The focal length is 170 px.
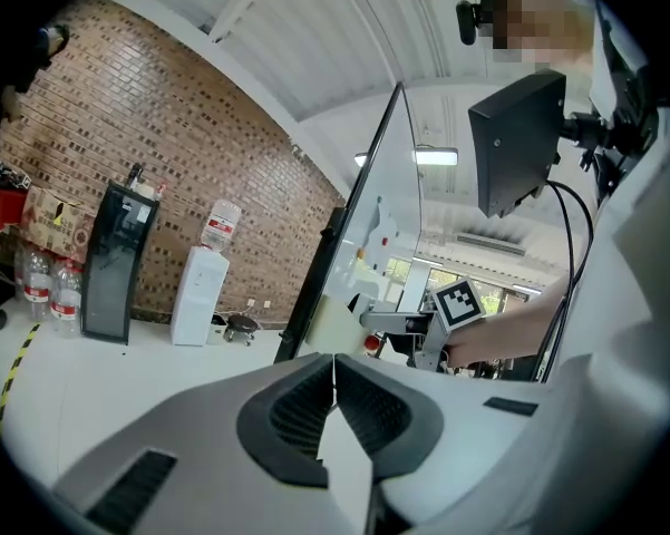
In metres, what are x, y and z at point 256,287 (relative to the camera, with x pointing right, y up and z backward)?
(-1.049, -0.264, -2.137)

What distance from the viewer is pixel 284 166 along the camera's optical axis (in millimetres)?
1998

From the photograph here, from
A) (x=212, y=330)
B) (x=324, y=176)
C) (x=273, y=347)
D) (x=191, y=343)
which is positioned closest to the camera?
(x=191, y=343)

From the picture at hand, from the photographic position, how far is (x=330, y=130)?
2.00m

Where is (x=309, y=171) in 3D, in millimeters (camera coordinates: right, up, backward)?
(-390, 1463, -2322)

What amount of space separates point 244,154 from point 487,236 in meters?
4.68

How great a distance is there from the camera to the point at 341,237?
1.102 feet

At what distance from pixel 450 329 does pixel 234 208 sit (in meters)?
1.72

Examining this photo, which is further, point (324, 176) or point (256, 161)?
point (324, 176)

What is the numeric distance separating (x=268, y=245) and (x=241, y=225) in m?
0.45

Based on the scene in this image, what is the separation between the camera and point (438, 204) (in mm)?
2567

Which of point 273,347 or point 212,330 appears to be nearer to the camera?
point 212,330

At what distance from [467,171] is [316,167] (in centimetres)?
226.0

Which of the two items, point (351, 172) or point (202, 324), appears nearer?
point (202, 324)

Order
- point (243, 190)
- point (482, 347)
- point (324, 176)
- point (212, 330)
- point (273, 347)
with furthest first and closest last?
point (324, 176)
point (273, 347)
point (243, 190)
point (212, 330)
point (482, 347)

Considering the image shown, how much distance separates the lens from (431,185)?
7.966ft

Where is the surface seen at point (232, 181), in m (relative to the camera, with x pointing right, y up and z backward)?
(-1.122, 0.943, -1.550)

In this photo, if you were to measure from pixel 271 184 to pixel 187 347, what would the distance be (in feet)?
6.67

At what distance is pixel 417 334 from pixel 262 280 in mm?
2246

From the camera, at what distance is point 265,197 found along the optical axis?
1928 millimetres

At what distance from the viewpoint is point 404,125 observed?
50.0 centimetres

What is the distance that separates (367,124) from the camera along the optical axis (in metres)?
1.71

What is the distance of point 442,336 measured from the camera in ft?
0.68
